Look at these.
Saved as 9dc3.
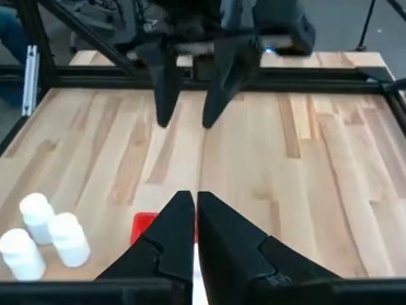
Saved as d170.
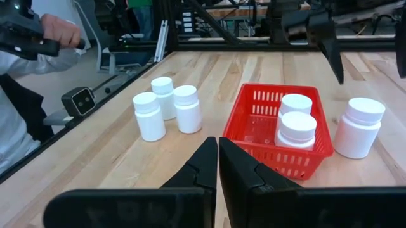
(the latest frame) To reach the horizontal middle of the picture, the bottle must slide left.
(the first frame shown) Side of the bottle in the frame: left.
